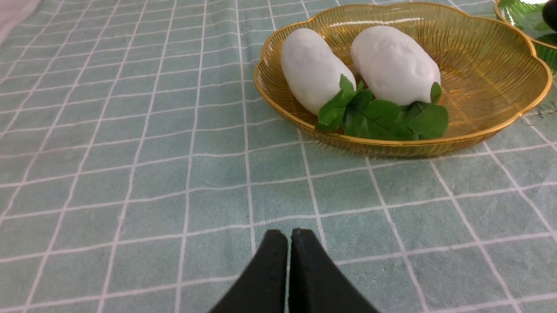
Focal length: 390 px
Q1. Which is further off, the spot at (249,41) or the amber plate @ (500,65)? Answer in a sentence.
A1. As for the spot at (249,41) and the amber plate @ (500,65), the farther away is the spot at (249,41).

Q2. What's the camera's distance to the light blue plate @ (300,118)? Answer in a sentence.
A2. I don't see any light blue plate in this image.

